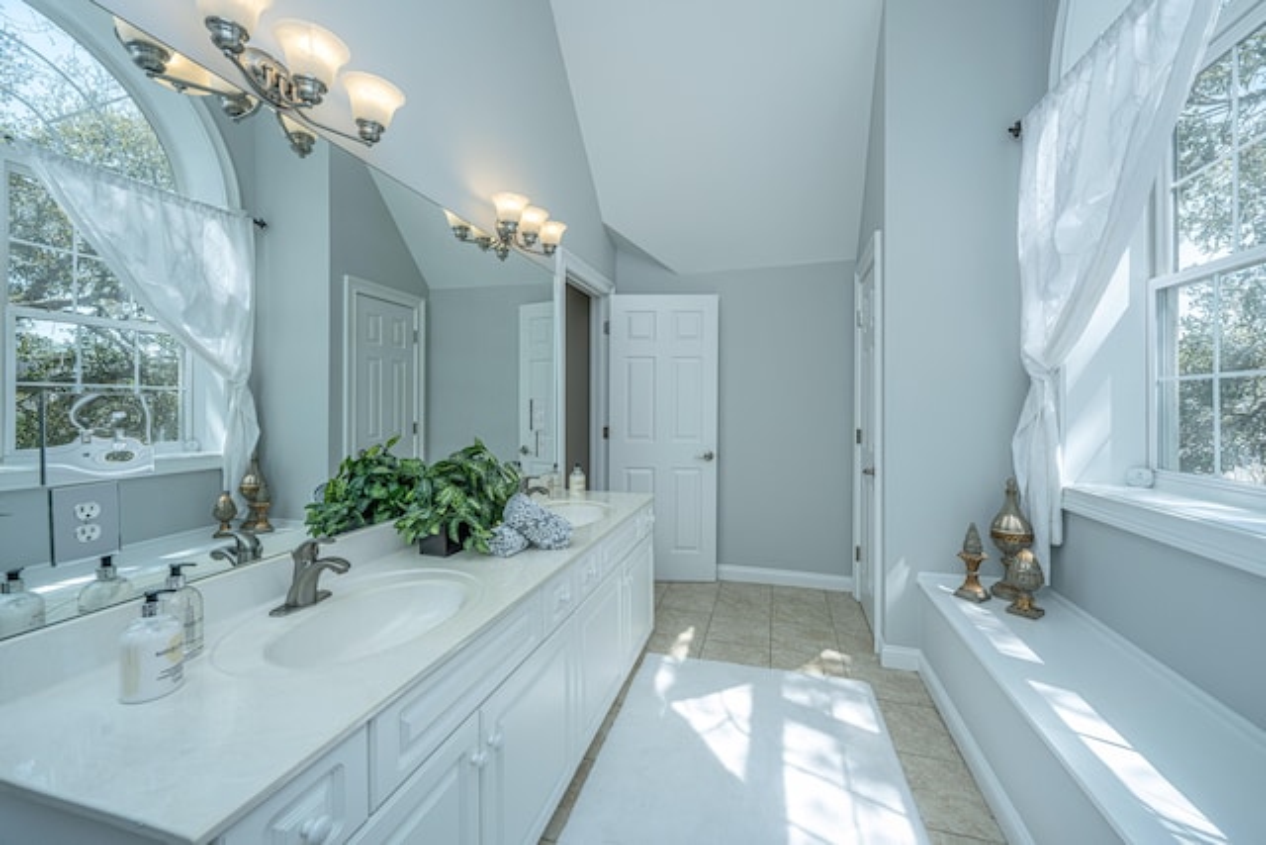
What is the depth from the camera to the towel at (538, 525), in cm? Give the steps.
Edges: (506, 503), (571, 543)
Physical size across the line of sight ≈ 23.7 cm
Apparent size = √((571 - 506)² + (543 - 503)²) = 76 px
Focal length ≈ 520 px
Depth = focal length · physical size / apparent size = 520 · 23.7 / 76 = 162.2 cm
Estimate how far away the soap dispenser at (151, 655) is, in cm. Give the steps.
Edges: (150, 591), (150, 702)
Physical size across the line of sight ≈ 16.1 cm
Apparent size = 702 - 591 = 111 px
Depth = focal length · physical size / apparent size = 520 · 16.1 / 111 = 75.4 cm
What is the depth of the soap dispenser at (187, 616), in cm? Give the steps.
Edges: (177, 561), (196, 657)
Physical size across the line of sight ≈ 16.5 cm
Apparent size = √((196 - 177)² + (657 - 561)²) = 98 px
Depth = focal length · physical size / apparent size = 520 · 16.5 / 98 = 87.6 cm
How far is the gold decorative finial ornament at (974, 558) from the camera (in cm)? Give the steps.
Edges: (972, 523), (972, 602)
Physical size across the line of sight ≈ 33.2 cm
Apparent size = 602 - 523 = 79 px
Depth = focal length · physical size / apparent size = 520 · 33.2 / 79 = 218.5 cm
